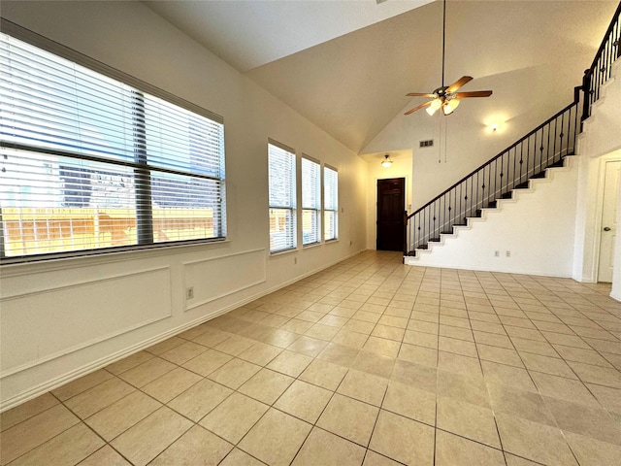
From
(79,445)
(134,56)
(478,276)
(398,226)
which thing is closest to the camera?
(79,445)

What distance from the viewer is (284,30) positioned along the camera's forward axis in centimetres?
248

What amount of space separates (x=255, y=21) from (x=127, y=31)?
3.67 feet

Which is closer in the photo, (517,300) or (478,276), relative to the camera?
(517,300)

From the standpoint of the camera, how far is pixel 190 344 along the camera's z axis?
234cm

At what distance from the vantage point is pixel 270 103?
12.1 ft

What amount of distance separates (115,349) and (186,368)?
655mm

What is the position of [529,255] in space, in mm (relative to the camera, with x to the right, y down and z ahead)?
(4237, 442, 4754)

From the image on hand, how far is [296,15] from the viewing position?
2.34 m

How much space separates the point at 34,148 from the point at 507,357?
3.88m

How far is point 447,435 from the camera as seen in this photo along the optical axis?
1.34 metres

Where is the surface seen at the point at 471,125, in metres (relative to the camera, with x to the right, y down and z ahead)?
(3.94, -2.63, 6.02)

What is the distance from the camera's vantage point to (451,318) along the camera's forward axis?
282 cm

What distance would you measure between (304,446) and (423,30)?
566 centimetres

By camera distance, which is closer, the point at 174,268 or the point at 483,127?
the point at 174,268

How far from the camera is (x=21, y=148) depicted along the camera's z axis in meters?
1.59

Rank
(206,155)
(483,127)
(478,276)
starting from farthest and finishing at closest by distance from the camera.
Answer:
(483,127) → (478,276) → (206,155)

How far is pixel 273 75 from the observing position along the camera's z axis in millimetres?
3312

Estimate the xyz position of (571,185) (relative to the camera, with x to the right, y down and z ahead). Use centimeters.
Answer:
(464, -84, 437)

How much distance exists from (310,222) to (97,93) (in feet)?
11.9

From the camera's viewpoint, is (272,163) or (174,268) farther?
(272,163)

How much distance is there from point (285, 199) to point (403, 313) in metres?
2.48

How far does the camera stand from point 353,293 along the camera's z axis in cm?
378
